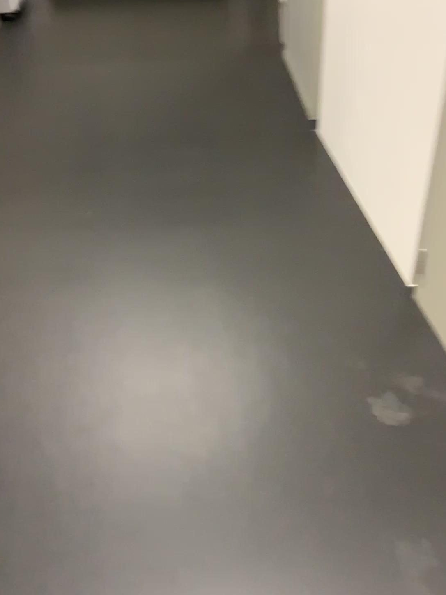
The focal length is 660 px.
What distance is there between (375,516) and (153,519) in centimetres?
51

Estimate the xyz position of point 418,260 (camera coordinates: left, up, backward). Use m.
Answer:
(-0.66, 0.12, -2.22)

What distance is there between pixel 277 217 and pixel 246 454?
3.79ft

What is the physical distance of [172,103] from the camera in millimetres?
3552

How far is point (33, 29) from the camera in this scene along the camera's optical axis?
4.79 m

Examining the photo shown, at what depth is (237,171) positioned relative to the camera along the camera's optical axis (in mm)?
2913

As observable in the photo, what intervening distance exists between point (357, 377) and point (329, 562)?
0.57 m

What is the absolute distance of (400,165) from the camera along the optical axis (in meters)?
2.27

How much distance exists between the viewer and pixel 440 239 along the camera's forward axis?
6.54ft

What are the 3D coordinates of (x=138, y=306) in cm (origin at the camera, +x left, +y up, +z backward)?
(28, -3, -219)

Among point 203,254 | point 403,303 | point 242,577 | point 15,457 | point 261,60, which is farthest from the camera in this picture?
point 261,60

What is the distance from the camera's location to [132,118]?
3.41 metres

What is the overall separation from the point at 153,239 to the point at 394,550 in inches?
56.7

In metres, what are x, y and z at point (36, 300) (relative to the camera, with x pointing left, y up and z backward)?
(0.62, -0.01, -2.23)

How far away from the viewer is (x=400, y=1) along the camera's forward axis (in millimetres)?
2112

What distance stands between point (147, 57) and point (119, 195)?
1799 mm

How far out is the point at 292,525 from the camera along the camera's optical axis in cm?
154

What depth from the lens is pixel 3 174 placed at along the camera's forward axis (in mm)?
2978

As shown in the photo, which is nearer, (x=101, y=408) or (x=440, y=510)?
(x=440, y=510)

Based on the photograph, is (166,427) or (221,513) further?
(166,427)

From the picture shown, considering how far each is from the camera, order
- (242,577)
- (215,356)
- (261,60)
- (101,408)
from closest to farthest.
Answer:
(242,577), (101,408), (215,356), (261,60)

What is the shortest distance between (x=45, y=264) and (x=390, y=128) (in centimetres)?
134

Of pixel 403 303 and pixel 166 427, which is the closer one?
pixel 166 427
